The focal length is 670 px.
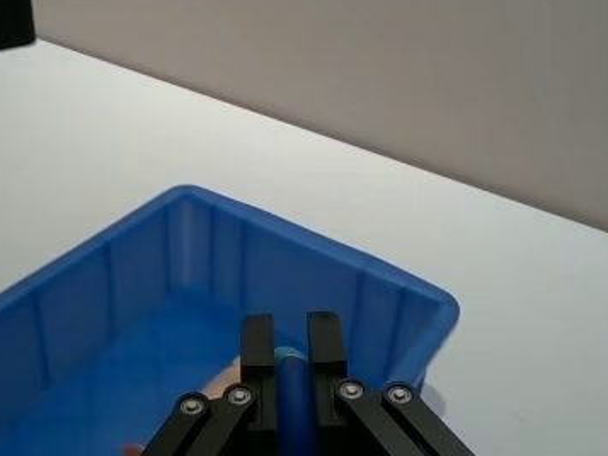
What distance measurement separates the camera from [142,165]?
0.547m

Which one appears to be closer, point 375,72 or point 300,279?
point 300,279

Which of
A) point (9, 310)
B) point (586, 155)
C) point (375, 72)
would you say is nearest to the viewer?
point (9, 310)

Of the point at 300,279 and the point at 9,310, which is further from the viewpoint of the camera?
the point at 300,279

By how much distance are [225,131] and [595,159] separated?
308 mm

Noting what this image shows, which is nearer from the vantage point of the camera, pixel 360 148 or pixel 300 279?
pixel 300 279

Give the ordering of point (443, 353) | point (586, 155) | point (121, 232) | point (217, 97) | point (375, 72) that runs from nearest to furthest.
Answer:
1. point (121, 232)
2. point (443, 353)
3. point (586, 155)
4. point (375, 72)
5. point (217, 97)

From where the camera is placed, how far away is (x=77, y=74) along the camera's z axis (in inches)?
26.89

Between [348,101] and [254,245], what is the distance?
0.258 meters

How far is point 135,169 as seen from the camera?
1.777 feet

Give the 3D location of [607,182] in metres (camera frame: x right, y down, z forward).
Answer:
(0.227, -0.035, 0.512)

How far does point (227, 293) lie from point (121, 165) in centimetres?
19.1

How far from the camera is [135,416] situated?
34.6 centimetres

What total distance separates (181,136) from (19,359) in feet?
1.014

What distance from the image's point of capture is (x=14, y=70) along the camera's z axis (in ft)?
2.221

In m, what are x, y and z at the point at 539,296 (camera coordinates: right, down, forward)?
(0.154, 0.044, 0.454)

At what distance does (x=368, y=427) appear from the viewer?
13.6cm

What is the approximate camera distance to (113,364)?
14.54 inches

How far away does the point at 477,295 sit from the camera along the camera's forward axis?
1.480ft

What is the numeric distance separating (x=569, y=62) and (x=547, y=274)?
6.07 inches

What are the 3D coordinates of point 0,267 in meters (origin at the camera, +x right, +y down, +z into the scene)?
(-0.200, 0.026, 0.436)

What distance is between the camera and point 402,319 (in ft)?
1.142

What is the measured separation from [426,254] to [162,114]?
290 mm
